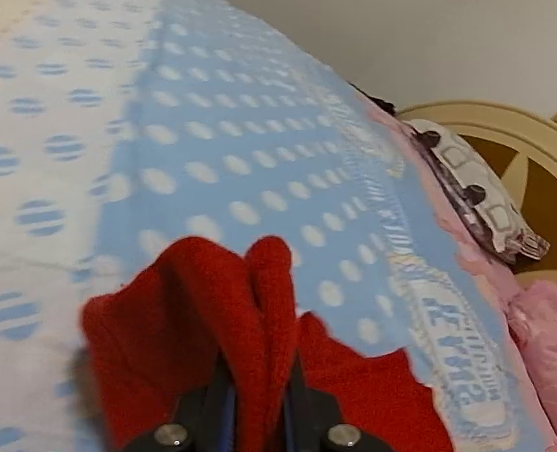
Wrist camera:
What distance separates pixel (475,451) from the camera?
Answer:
~37.5 centimetres
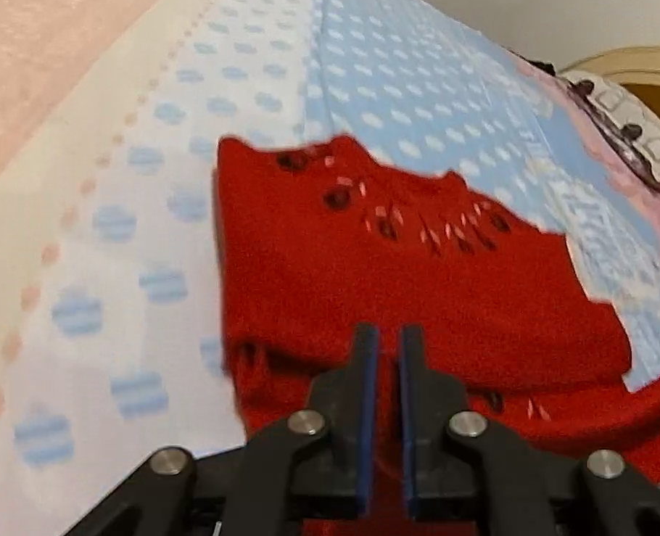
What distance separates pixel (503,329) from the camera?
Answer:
~33.3 centimetres
